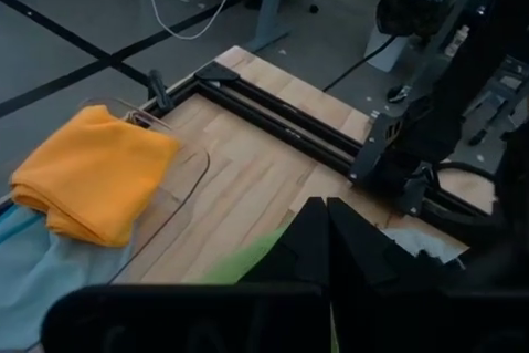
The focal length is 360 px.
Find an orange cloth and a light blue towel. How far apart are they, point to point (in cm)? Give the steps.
Orange cloth: pixel (87, 179), depth ≈ 37.5 cm
Light blue towel: pixel (25, 265), depth ≈ 34.1 cm
Difference across the image ≈ 9.0 cm
Depth difference = 37.5 − 34.1 = 3.4 cm
Straight-line distance = √(difference across the image² + depth difference²) = √(9.0² + 3.4²) = 9.6 cm
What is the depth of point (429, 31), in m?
2.555
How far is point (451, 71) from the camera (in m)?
0.429
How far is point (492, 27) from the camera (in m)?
0.381
